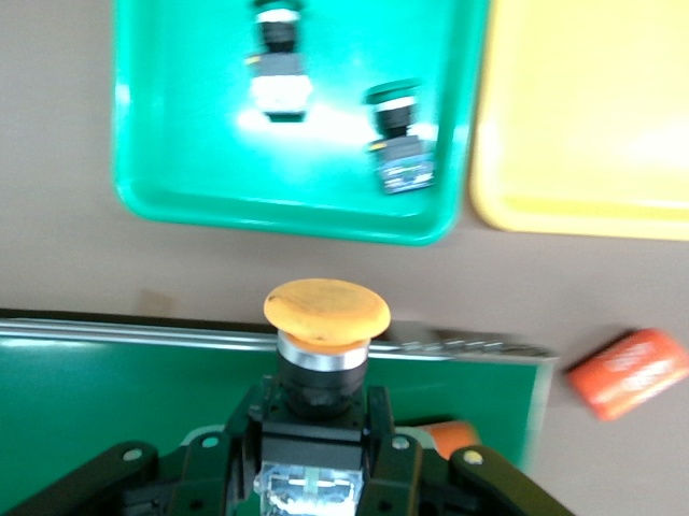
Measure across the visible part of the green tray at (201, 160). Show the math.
True size ≈ 25.5 cm
Opposite edges: (114, 122), (472, 122)
Size in the image = 472 - 114 = 358 px
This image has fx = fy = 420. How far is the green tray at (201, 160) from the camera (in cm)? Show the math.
Distance from the camera = focal length × true size / size in the image = 420 × 25.5 / 358 = 29.9 cm
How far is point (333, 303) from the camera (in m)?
0.137
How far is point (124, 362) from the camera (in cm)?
27.6
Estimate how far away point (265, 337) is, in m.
0.297
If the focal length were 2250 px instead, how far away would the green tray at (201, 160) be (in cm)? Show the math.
Distance from the camera = focal length × true size / size in the image = 2250 × 25.5 / 358 = 160.3 cm
